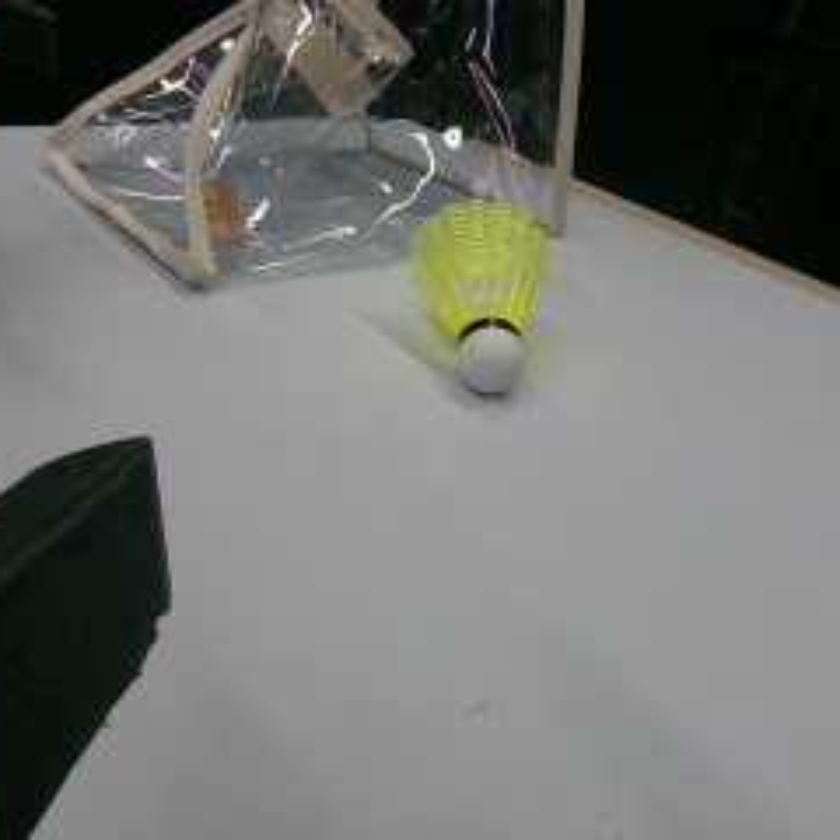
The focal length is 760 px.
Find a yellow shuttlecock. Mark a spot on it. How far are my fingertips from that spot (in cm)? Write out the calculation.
Where the fingertips would meet: at (527, 463), depth ≈ 11.2 cm
Yellow shuttlecock: at (477, 260), depth ≈ 32.5 cm
Forward = object depth - fingertip depth = 32.5 - 11.2 = 21.3 cm
Right of the fingertips ≈ -0.5 cm
Down from the fingertips ≈ -7.4 cm
Straight-line distance = √(forward² + right² + down²) = √(21.3² + (-0.5)² + (-7.4)²) = 22.6 cm
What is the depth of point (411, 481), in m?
0.257
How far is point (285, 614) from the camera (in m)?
0.200
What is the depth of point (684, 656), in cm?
20.7
